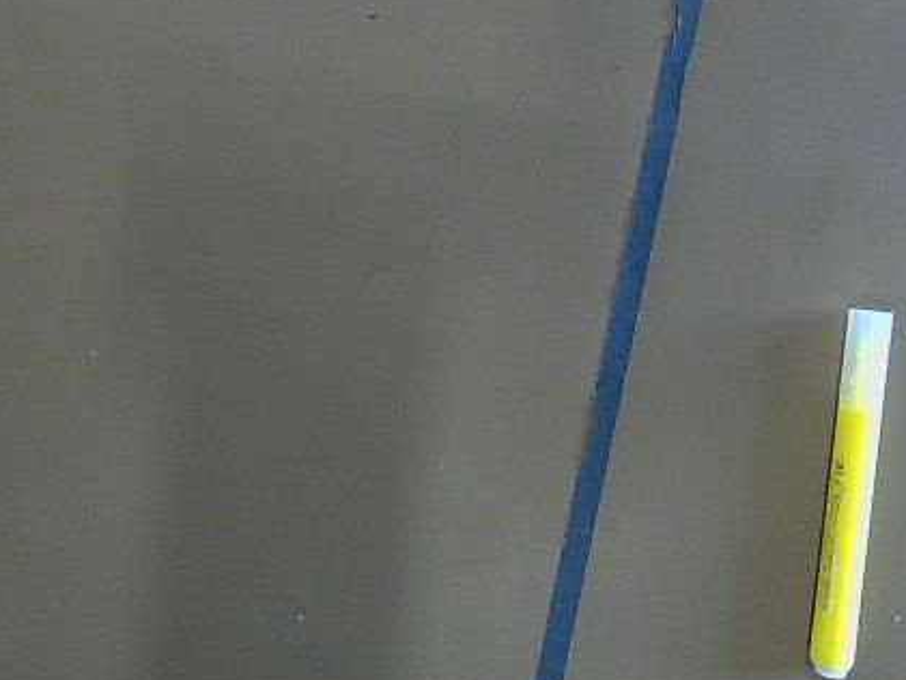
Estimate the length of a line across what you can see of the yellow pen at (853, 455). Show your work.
Actual size ≈ 13.3 cm
Opposite edges: (829, 676), (870, 310)
Apparent size = √((870 - 829)² + (676 - 310)²) = 368 px
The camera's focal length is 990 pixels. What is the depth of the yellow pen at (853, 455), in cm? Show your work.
Distance from the camera = focal length × actual size / apparent size = 990 × 13.3 / 368 = 35.8 cm
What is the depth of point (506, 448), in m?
0.360
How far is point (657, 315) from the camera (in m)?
0.360
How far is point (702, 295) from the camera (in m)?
0.360
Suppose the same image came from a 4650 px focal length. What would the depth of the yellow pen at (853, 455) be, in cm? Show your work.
Distance from the camera = focal length × actual size / apparent size = 4650 × 13.3 / 368 = 168.1 cm
